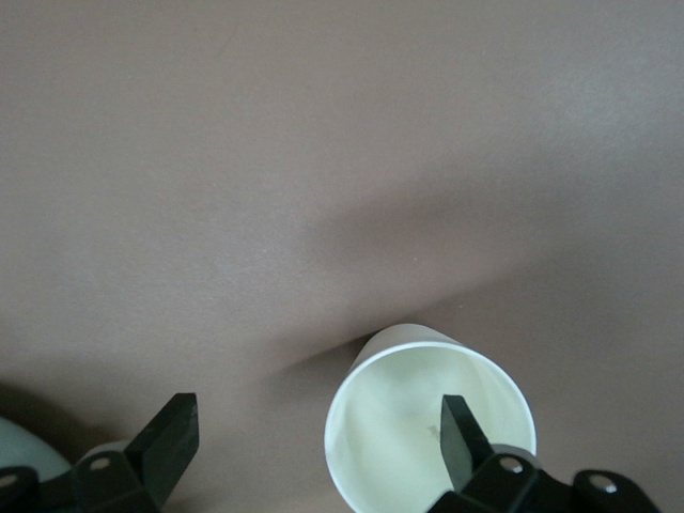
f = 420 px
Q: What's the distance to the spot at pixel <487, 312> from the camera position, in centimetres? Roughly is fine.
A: 23 cm
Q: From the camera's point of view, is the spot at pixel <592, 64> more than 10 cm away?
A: yes
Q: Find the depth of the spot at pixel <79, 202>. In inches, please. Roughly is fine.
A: 9 in
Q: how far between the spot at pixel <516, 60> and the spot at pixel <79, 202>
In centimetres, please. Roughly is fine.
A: 26 cm
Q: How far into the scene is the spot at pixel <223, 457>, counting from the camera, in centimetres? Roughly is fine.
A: 24 cm
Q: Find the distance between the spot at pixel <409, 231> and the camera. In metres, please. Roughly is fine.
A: 0.23 m
